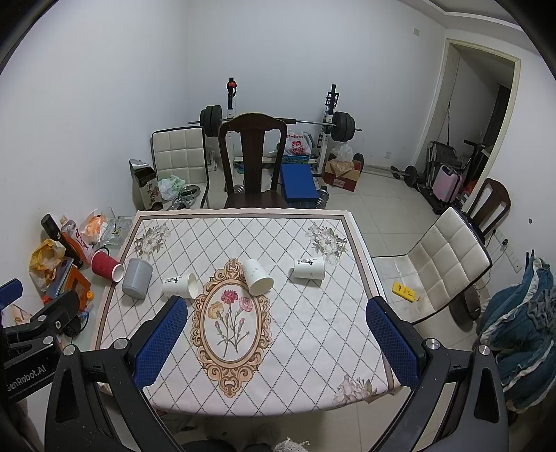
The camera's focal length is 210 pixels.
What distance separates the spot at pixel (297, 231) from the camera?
about 2.5 feet

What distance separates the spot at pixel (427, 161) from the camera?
about 7.7 feet

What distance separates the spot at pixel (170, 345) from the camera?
about 0.3 feet

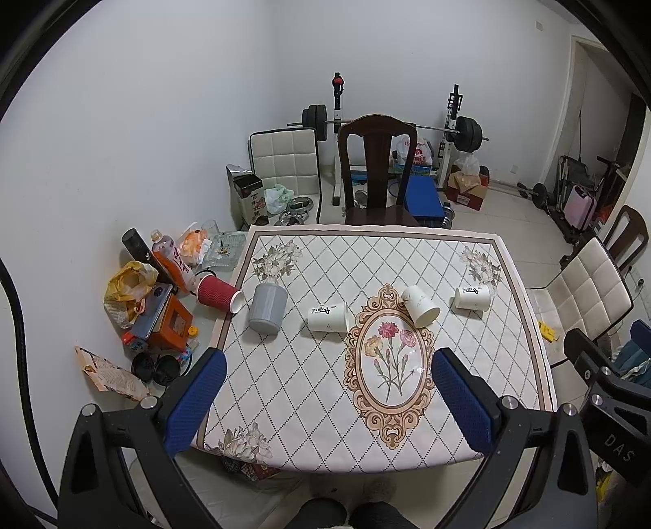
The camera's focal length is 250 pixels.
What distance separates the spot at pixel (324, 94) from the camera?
about 5.6 feet

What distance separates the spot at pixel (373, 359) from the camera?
about 1.8 feet

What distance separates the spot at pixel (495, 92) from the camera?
about 4.7 feet

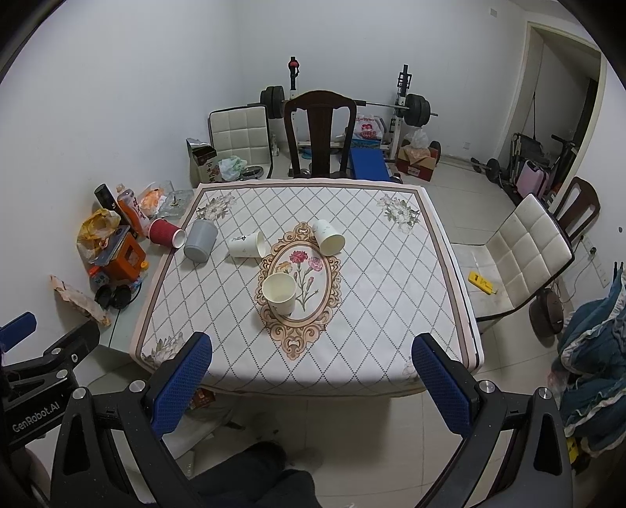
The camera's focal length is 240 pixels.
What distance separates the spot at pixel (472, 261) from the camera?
about 3.3 feet

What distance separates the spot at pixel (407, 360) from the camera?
about 1.6 feet

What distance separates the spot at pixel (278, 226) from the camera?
about 2.4 feet

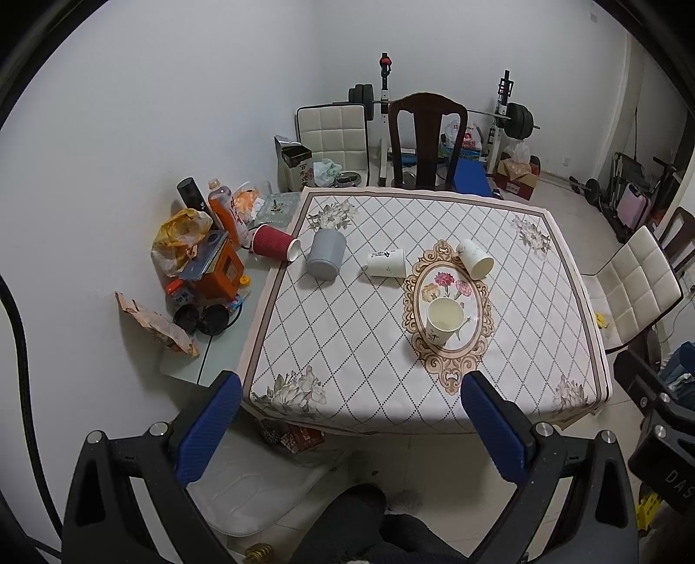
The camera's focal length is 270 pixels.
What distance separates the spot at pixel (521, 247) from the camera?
about 2.2 feet

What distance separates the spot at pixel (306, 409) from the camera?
about 1.6 feet

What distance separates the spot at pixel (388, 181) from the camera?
about 6.8 feet

